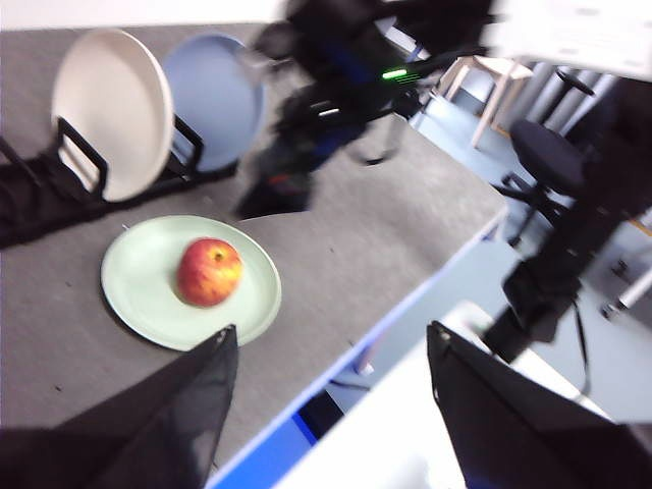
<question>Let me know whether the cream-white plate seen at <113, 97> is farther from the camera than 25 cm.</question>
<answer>yep</answer>
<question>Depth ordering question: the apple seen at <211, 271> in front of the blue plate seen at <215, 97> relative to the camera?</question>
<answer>yep</answer>
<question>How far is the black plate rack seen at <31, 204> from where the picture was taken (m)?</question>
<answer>approx. 0.542 m</answer>
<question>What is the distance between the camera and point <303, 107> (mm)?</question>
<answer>approx. 402 mm</answer>
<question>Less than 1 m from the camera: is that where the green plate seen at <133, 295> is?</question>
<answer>yep</answer>
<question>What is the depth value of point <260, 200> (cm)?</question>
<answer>approx. 45.9 cm</answer>
